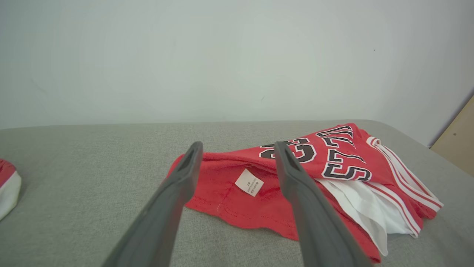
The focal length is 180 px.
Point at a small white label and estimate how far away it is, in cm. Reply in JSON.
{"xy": [249, 183], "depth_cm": 22.4}
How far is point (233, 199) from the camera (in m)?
0.22
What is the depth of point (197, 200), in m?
0.21
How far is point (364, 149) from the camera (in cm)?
27.4
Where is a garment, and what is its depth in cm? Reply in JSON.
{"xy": [354, 155], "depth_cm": 25.1}
